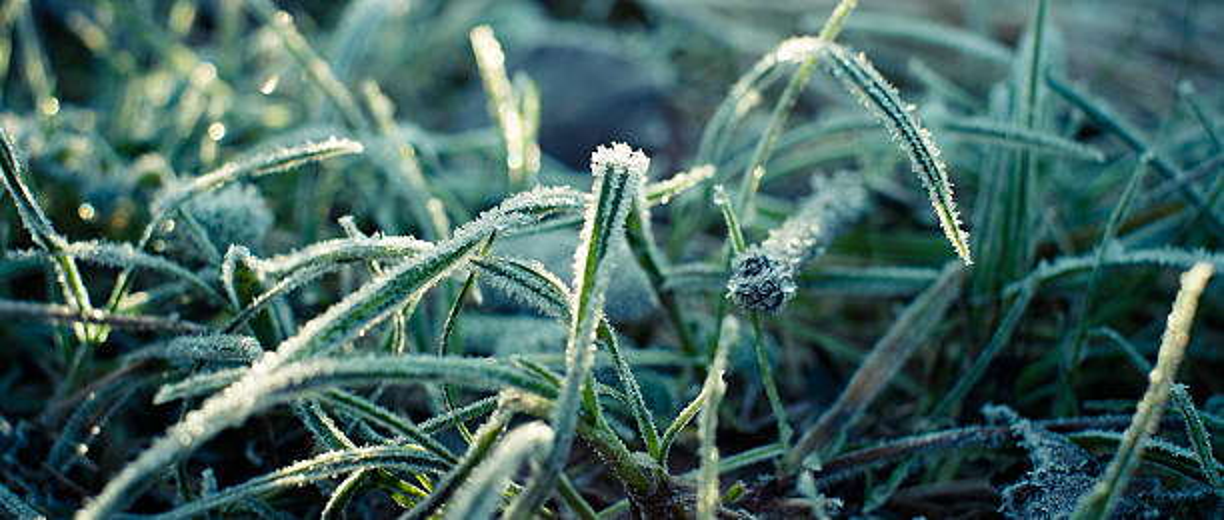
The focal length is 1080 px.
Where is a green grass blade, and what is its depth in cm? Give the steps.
Pixel: (879, 367)
Edges: (787, 473), (963, 271)
Apparent size = √((963 - 787)² + (473 - 271)²) = 268 px
Real size ≈ 4.1 cm
Depth = focal length · real size / apparent size = 1080 · 4.1 / 268 = 16.5 cm
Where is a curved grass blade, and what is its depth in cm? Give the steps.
Pixel: (903, 135)
Edges: (837, 45), (971, 263)
Apparent size = √((971 - 837)² + (263 - 45)²) = 256 px
Real size ≈ 3.2 cm
Depth = focal length · real size / apparent size = 1080 · 3.2 / 256 = 13.5 cm
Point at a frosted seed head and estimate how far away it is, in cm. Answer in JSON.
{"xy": [761, 281], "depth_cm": 13.7}
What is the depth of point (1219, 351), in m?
0.19
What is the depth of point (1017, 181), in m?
0.17
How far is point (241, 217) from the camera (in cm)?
17.3
